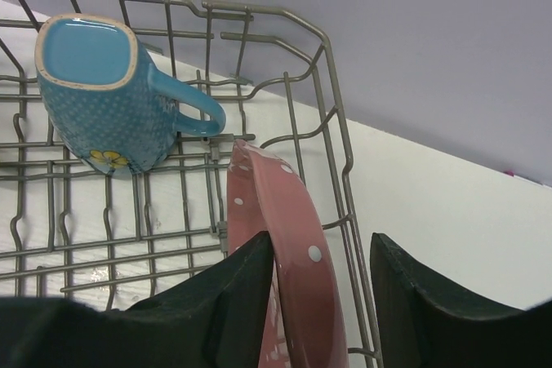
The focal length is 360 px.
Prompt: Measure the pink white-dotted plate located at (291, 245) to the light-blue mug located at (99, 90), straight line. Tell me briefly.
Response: It's about 153 mm.

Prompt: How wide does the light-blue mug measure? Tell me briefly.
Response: Somewhere near 113 mm.

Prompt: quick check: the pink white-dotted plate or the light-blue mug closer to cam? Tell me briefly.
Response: The pink white-dotted plate sits closer.

